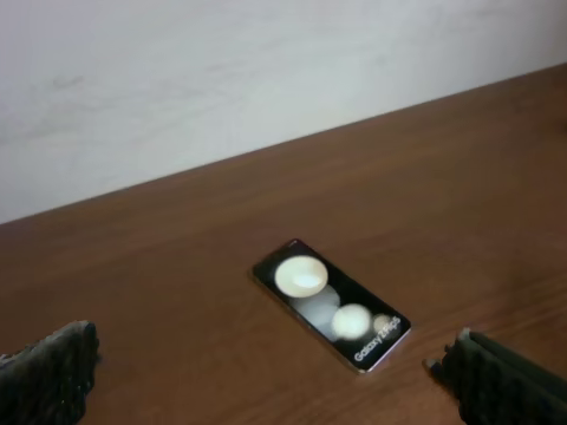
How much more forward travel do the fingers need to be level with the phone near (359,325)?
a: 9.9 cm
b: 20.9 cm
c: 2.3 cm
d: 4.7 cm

b

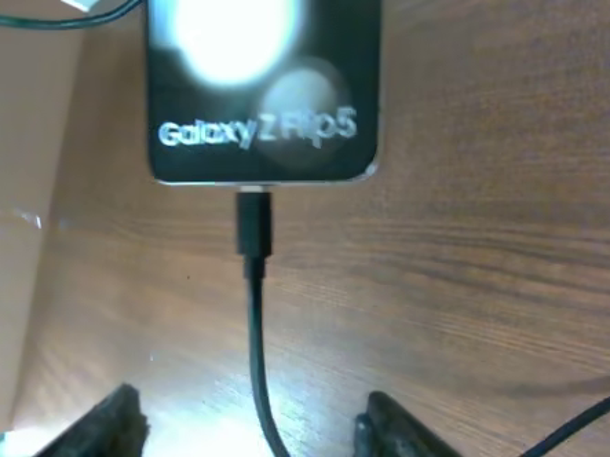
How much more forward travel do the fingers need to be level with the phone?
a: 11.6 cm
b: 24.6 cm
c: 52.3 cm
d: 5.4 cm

d

